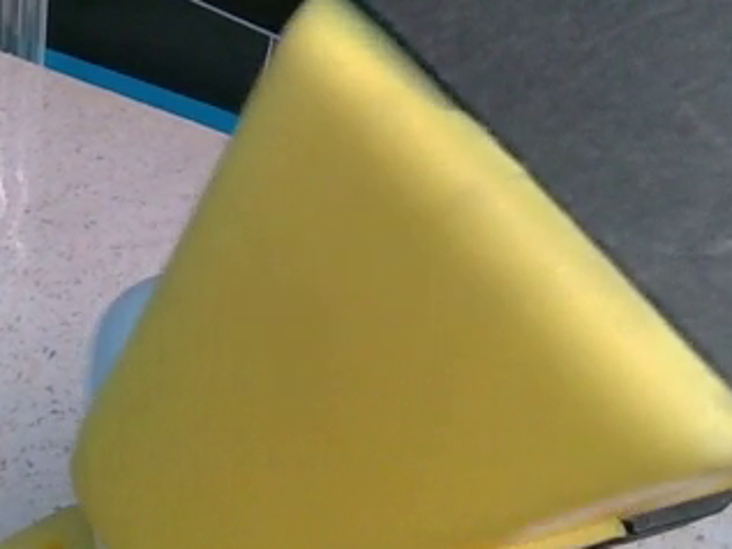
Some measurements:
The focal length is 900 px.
I want to know how far the point at (61, 374) is from the camera.
About 42.0 centimetres.
depth of the point at (21, 107)
Its depth is about 67.0 centimetres.
Checking: how far is the point at (15, 361) from my camera right now?
The camera is 42.0 centimetres from the point at (15, 361).
